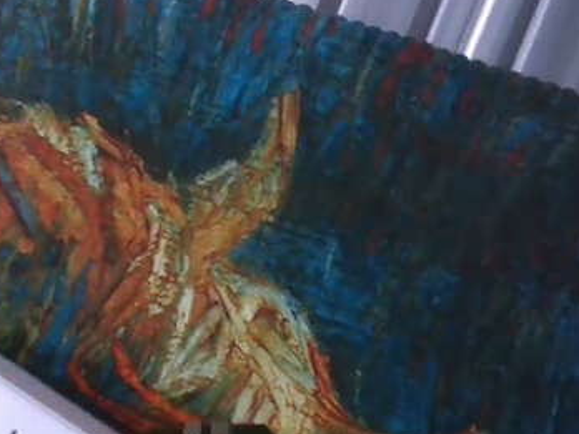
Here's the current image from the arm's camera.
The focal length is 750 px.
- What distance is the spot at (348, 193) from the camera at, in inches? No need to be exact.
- Somewhere near 13 inches.
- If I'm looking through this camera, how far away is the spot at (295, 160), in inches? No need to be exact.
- Close to 13 inches.
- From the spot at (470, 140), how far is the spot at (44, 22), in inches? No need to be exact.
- Around 7 inches, point to point.
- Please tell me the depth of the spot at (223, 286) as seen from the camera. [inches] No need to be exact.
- Depth: 13 inches.
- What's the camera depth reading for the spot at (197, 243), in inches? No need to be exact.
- I'd say 13 inches.
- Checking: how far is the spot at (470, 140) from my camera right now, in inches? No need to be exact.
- The depth is 13 inches.
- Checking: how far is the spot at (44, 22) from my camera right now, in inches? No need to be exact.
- 12 inches.
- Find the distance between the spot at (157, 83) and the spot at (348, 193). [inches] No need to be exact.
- roughly 4 inches
